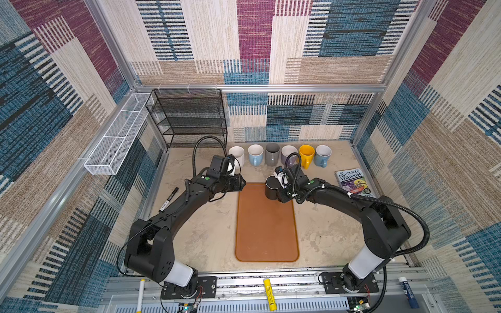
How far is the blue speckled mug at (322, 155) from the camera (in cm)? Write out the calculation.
Edges: (319, 166), (325, 144)
Real size ≈ 11.9 cm
Size in the image = √((325 − 319)² + (166 − 144)²) = 23 px
Focal length ≈ 200 px
Distance = focal length × real size ÷ size in the image = 200 × 11.9 ÷ 23 = 103.5 cm
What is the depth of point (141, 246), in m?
0.462
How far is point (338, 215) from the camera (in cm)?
93.3
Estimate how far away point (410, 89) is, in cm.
82.6
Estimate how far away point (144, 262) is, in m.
0.439
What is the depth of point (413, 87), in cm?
81.2
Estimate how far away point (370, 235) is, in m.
0.483
